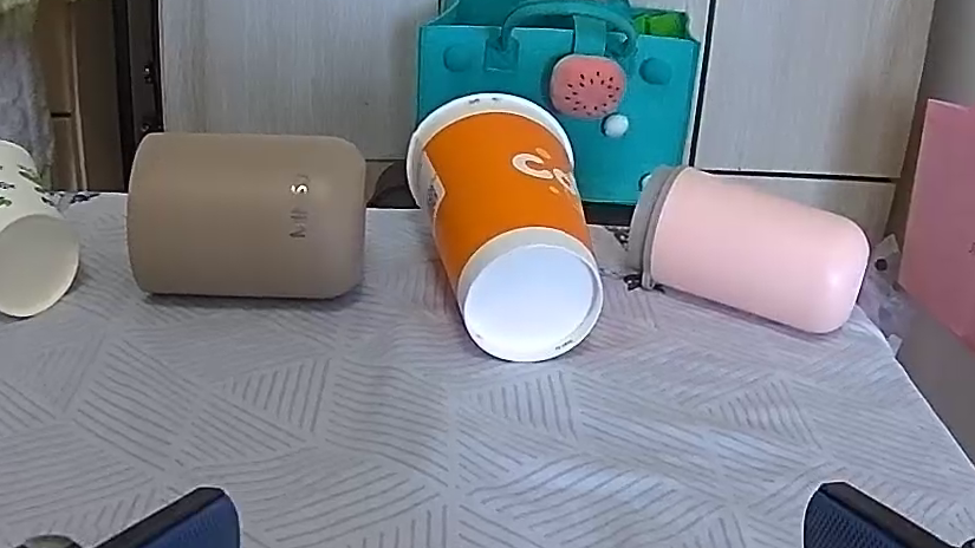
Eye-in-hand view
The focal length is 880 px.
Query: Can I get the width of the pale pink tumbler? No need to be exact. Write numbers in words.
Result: Six centimetres.
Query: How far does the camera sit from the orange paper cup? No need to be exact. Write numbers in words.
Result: Thirty-six centimetres.
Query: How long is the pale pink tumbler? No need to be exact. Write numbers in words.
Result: Twelve centimetres.
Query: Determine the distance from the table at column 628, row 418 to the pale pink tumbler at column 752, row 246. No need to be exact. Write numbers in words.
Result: Twelve centimetres.
